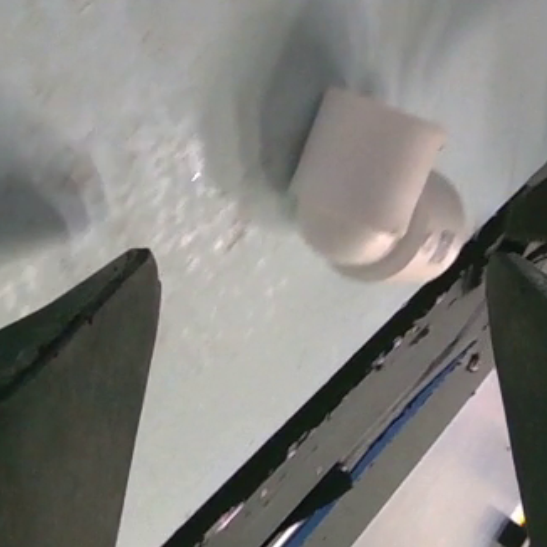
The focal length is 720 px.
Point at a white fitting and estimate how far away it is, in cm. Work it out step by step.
Position in the image: (376, 203)
Edge pixels: (351, 275), (414, 117)
Apparent size = √((414 - 351)² + (275 - 117)²) = 170 px
Actual size ≈ 4.7 cm
Depth = focal length × actual size / apparent size = 720 × 4.7 / 170 = 19.9 cm
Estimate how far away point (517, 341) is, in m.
0.12
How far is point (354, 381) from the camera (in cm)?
29.2
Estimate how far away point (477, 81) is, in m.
0.27
